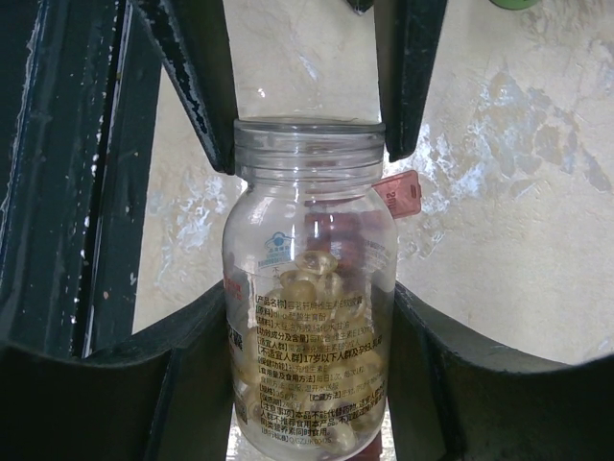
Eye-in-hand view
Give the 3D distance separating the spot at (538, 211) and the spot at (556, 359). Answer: 4.0 in
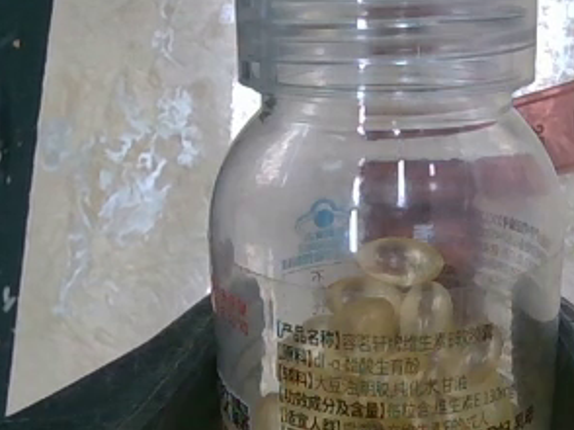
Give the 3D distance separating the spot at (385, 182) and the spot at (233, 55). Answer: 8.1 in
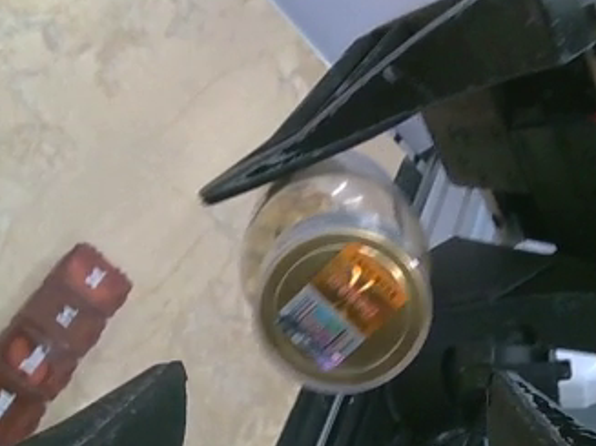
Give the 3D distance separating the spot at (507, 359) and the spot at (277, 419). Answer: 6.2 in
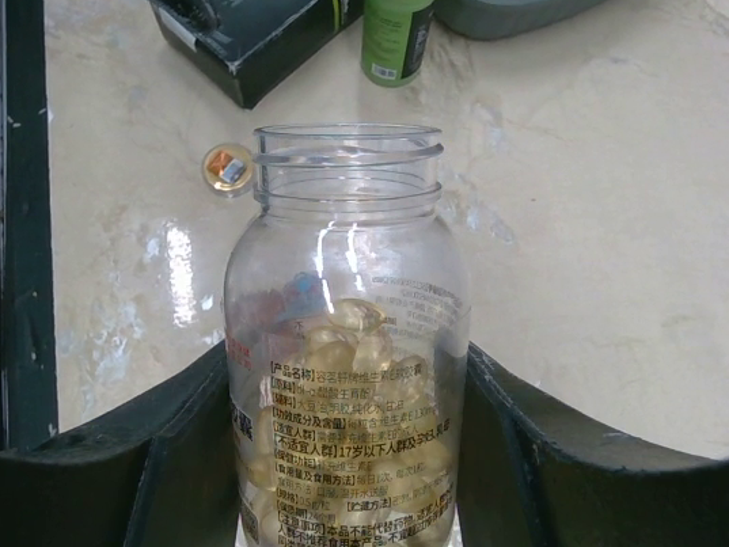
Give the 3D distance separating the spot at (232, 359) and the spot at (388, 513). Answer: 1.7 in
